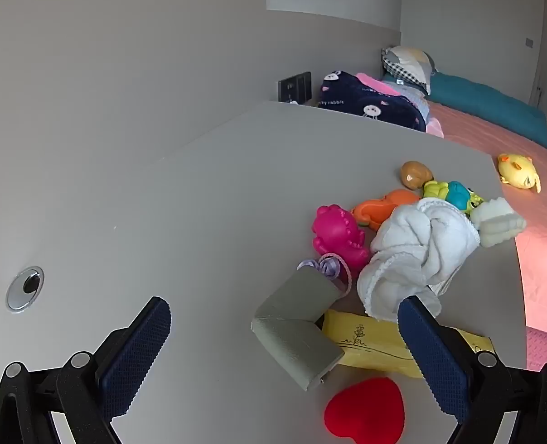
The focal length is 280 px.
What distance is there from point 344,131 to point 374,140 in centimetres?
5.5

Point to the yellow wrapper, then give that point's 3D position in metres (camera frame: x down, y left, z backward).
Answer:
[369, 345], at (0.075, -0.057, -0.151)

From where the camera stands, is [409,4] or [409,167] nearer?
[409,167]

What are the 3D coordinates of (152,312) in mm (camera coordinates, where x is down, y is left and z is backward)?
(32, 44, -91)

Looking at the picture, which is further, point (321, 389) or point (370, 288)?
point (321, 389)

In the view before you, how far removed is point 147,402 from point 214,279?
115 millimetres

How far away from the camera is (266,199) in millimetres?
307

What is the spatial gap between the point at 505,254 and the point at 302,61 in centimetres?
66.7

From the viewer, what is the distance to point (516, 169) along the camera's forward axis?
0.789 m

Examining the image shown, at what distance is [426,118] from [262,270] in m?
1.104

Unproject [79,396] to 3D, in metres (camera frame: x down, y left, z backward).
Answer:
(0.044, 0.050, -0.047)

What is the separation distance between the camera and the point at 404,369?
146mm

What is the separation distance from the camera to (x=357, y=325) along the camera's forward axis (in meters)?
0.164

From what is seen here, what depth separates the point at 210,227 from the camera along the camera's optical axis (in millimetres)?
276

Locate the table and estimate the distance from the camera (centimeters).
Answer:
[194,212], 29.5 centimeters

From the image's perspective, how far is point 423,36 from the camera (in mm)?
2057

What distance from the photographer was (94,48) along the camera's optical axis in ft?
0.751

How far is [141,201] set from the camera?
0.315 m

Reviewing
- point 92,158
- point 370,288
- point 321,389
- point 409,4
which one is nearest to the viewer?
point 370,288
